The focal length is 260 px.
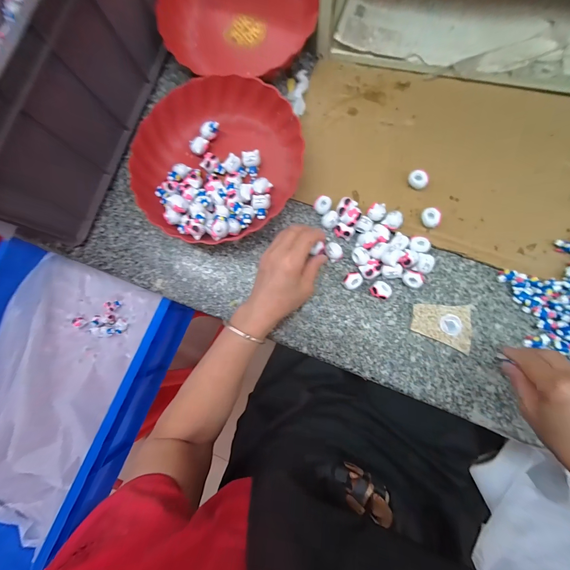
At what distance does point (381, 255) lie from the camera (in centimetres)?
33.6

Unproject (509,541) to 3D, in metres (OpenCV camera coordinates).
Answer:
(0.625, 0.714, 0.717)

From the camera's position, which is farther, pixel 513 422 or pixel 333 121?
pixel 333 121

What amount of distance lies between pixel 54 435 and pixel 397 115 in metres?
0.92

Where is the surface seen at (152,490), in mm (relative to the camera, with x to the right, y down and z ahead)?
(-111, 172, 215)

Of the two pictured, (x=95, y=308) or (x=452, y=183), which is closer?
(x=452, y=183)

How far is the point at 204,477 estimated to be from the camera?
0.31 metres

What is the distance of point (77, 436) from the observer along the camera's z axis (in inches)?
21.77

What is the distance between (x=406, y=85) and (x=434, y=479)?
59.2 cm

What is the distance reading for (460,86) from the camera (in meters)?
0.38

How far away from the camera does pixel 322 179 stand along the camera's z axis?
0.39 metres

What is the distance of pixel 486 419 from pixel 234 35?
674mm

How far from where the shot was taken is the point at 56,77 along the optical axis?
1.016 feet

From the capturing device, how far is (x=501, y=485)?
73.6 cm

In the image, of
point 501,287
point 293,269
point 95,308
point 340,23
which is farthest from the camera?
point 95,308

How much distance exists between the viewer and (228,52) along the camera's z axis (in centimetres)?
43.1

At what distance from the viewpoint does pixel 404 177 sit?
1.229 ft

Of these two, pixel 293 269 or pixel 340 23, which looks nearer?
pixel 293 269

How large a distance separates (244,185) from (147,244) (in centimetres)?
17.7

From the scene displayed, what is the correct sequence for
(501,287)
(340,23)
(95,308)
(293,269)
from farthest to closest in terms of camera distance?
(95,308)
(340,23)
(501,287)
(293,269)

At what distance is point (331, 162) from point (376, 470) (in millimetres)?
464

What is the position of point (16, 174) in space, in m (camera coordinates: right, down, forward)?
(-0.321, -0.132, 0.307)

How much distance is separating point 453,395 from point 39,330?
830mm
